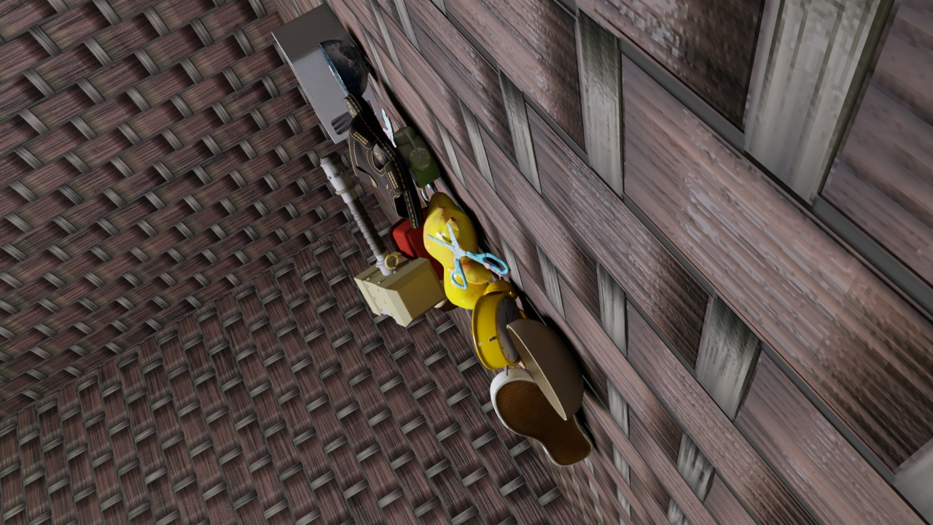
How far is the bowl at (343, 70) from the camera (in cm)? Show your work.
Opposite edges: (333, 39), (362, 95)
Physical size across the view ≈ 11.1 cm
Size in the image = √((362 - 333)² + (95 - 39)²) = 63 px
Focal length ≈ 670 px
Distance = focal length × physical size / size in the image = 670 × 11.1 / 63 = 118.0 cm
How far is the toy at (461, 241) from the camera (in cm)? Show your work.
Opposite edges: (431, 196), (476, 300)
Physical size across the view ≈ 18.6 cm
Size in the image = √((476 - 431)² + (300 - 196)²) = 113 px
Distance = focal length × physical size / size in the image = 670 × 18.6 / 113 = 110.3 cm
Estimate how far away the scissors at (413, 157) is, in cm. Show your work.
Opposite edges: (401, 127), (432, 187)
Physical size across the view ≈ 12.0 cm
Size in the image = √((432 - 401)² + (187 - 127)²) = 68 px
Distance = focal length × physical size / size in the image = 670 × 12.0 / 68 = 118.2 cm
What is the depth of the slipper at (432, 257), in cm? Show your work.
Opposite edges: (436, 192), (438, 308)
Physical size across the view ≈ 26.5 cm
Size in the image = √((438 - 436)² + (308 - 192)²) = 116 px
Distance = focal length × physical size / size in the image = 670 × 26.5 / 116 = 153.1 cm
